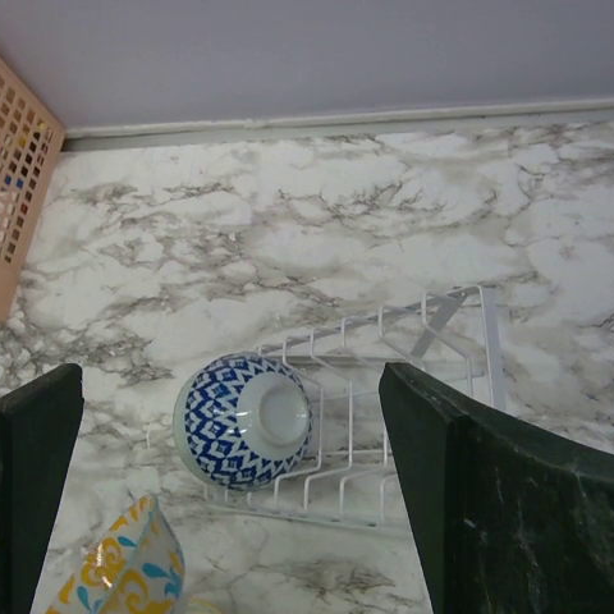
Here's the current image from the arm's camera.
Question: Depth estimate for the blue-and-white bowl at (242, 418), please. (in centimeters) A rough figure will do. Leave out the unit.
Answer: 38

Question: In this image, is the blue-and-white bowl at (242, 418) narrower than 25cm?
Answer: Yes

